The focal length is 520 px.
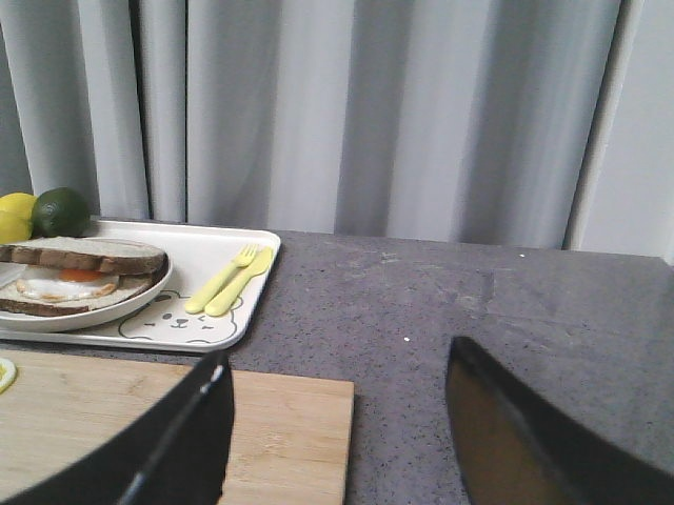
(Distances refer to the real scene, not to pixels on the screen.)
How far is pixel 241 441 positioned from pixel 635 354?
0.382m

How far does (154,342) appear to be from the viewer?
1.564ft

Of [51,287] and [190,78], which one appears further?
[190,78]

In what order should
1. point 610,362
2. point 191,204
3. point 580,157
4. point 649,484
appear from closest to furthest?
point 649,484, point 610,362, point 580,157, point 191,204

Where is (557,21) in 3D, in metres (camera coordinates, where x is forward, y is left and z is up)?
(0.635, -0.272, 0.266)

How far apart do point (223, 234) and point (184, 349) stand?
0.255m

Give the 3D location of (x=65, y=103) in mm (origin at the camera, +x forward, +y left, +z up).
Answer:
(747, 383, 195)

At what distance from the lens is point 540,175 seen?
0.705 metres

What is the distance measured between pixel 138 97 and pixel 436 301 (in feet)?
1.562

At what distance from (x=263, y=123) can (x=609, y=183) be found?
0.469 m

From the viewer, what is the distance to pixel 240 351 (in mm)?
485

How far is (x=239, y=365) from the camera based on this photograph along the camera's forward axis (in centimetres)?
46.6

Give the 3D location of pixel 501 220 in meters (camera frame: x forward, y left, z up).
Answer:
(0.743, -0.240, 0.028)

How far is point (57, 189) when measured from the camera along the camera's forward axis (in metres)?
0.666

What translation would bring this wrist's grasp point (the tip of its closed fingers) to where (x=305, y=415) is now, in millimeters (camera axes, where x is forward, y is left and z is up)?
(275, 24, -100)

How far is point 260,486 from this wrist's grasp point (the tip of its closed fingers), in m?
0.256

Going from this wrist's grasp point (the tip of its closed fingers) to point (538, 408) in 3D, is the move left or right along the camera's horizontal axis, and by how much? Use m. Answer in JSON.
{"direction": "right", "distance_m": 0.029}

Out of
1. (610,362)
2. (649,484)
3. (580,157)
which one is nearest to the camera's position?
(649,484)

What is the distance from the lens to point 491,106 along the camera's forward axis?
0.674 m

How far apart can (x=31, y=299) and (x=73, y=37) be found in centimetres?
40.6

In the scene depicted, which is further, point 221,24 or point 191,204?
point 191,204

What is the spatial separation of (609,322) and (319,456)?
0.364m

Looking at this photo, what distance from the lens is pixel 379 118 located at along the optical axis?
0.699 m

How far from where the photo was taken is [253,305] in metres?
0.537

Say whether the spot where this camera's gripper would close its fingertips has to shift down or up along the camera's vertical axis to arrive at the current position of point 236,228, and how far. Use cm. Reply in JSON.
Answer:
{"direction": "up", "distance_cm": 4.8}

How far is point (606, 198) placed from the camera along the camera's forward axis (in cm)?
68.0

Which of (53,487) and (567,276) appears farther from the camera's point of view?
(567,276)
